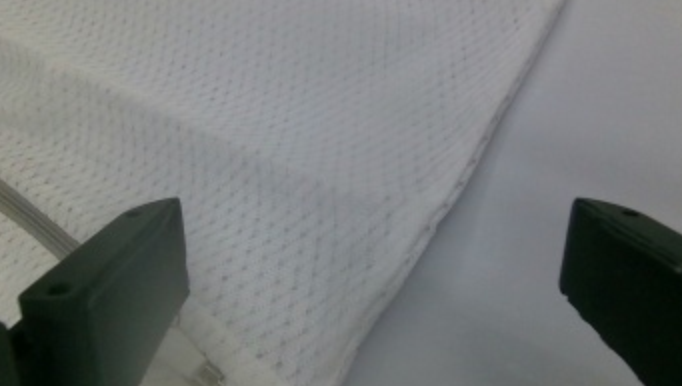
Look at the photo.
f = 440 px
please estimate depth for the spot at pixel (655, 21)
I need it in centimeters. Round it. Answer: 20 cm
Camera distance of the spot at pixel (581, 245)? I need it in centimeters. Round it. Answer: 9 cm
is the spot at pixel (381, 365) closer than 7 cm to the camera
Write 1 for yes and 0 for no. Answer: 0
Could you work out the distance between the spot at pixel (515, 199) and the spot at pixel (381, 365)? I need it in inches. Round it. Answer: 3 in
